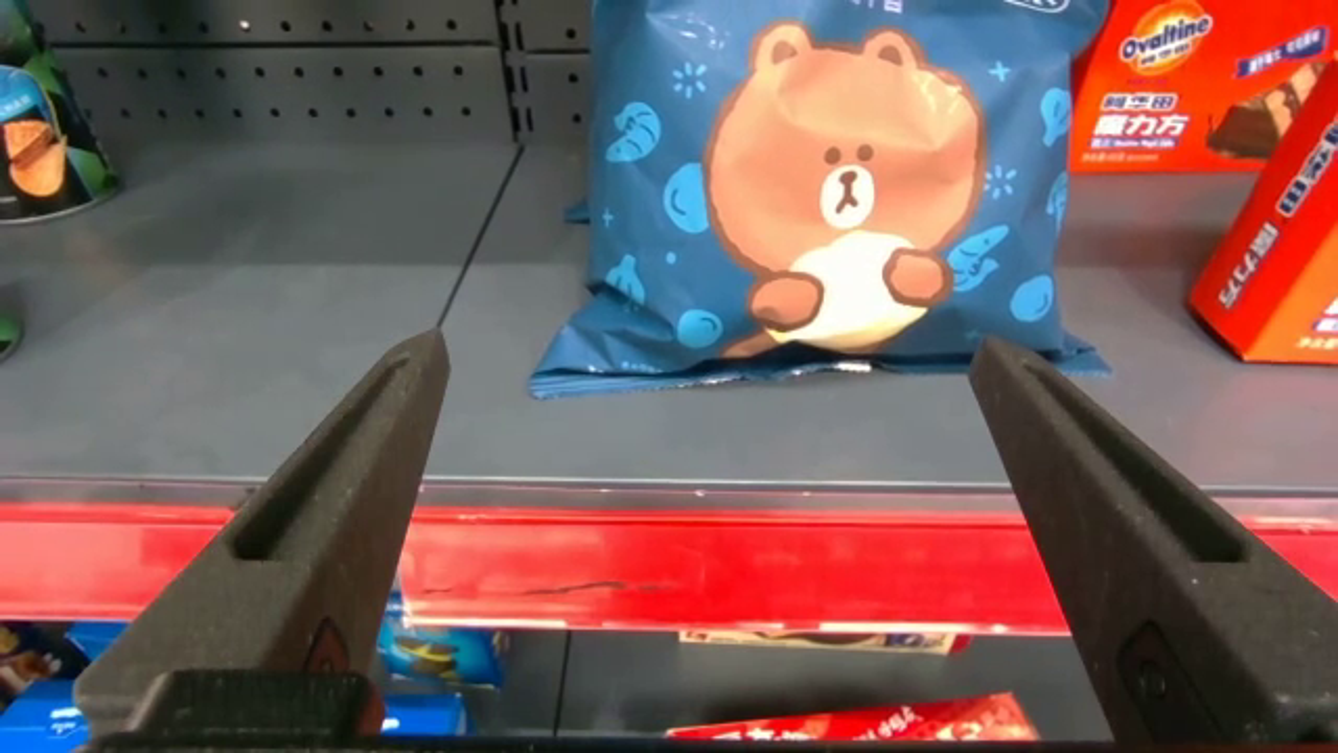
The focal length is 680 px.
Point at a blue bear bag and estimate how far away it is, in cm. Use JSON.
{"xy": [839, 189], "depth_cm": 20.9}
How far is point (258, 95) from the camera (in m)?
0.446
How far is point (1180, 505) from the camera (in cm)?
8.3
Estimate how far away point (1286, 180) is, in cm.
24.2
